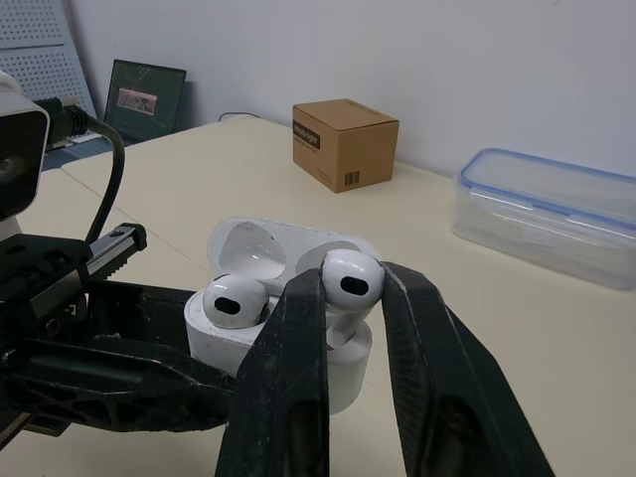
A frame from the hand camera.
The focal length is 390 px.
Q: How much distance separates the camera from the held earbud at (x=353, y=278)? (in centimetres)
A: 9.2
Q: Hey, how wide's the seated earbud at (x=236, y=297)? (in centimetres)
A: 1.7
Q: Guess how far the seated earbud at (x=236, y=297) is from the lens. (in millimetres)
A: 98
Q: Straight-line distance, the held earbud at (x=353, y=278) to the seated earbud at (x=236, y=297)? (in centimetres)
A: 3.0
